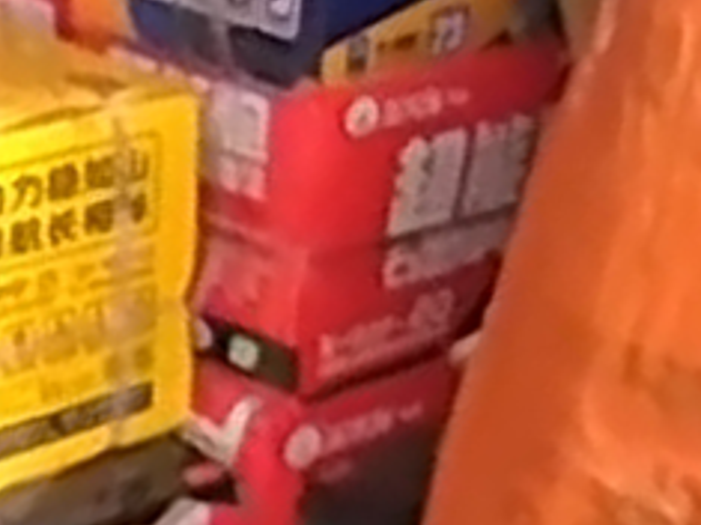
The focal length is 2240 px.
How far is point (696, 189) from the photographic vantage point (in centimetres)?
88.4

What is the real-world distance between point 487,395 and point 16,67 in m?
0.448

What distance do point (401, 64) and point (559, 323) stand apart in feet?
1.384

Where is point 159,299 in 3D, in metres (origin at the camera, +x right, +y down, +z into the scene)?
(-0.111, 0.022, 1.304)

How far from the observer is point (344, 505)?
1.351m

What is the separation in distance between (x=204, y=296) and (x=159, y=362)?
55mm

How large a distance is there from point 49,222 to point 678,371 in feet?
1.422

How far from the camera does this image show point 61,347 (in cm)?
125.1

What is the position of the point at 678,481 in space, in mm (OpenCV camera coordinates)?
(137, 91, 934)

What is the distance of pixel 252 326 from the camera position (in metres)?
1.354

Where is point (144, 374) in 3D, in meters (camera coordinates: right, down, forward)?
(-0.120, 0.065, 1.307)

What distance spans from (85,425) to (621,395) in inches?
17.40

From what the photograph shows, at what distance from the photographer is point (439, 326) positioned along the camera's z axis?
4.713 feet

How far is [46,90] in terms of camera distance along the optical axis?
4.024 ft

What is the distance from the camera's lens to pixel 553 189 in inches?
36.74

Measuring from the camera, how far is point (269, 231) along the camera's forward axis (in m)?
1.331

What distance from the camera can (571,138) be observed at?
92.3cm
